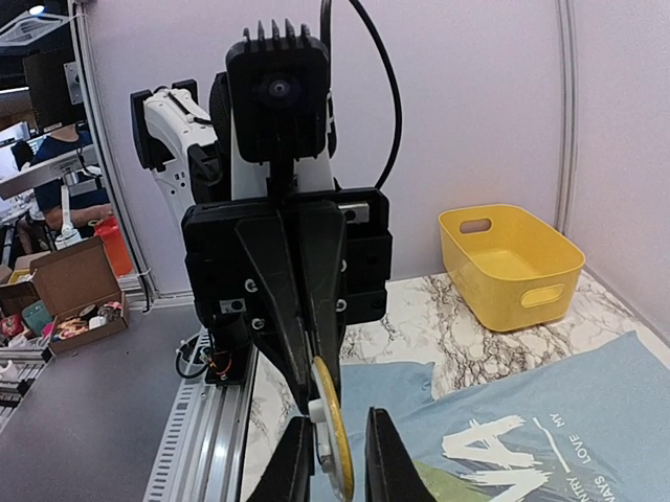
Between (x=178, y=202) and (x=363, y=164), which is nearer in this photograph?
(x=178, y=202)

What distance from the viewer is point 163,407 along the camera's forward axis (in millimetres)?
495

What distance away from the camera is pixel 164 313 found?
0.743m

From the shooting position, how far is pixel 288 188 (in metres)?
0.169

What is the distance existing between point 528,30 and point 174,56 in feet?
2.424

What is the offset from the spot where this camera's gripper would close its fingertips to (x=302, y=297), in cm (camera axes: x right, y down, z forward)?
(-1.0, -3.4, 3.6)

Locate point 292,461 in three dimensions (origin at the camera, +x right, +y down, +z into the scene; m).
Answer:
(-0.007, 0.045, 0.068)

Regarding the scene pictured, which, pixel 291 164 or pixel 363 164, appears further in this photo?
pixel 363 164

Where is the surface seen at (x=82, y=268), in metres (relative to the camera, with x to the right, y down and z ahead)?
(-0.581, 0.046, 0.724)

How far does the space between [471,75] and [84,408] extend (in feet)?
3.185

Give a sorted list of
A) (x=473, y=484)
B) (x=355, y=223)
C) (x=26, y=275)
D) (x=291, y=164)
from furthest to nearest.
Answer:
1. (x=26, y=275)
2. (x=473, y=484)
3. (x=355, y=223)
4. (x=291, y=164)

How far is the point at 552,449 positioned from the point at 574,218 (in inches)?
23.89

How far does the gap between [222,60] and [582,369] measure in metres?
0.822

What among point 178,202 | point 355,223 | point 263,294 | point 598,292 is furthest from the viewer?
point 598,292

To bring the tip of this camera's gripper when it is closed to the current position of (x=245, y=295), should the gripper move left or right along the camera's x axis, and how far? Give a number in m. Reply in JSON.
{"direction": "left", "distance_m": 0.039}

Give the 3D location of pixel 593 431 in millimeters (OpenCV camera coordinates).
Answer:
(345, 237, 337)

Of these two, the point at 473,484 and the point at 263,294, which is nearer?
the point at 263,294

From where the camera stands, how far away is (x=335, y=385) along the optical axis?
0.351 feet

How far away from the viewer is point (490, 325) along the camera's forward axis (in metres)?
0.552

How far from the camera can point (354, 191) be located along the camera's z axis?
0.588 ft

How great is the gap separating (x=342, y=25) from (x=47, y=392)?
908mm

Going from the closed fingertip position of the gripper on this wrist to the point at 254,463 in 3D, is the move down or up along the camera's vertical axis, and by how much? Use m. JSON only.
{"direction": "down", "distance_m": 0.221}

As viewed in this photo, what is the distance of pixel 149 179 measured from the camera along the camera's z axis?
0.699 metres

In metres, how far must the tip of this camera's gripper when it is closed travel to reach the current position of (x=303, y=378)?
0.020

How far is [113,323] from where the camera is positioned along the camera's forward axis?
68.5 centimetres

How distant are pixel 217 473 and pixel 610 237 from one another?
836mm

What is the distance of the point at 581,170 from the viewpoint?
2.233 feet
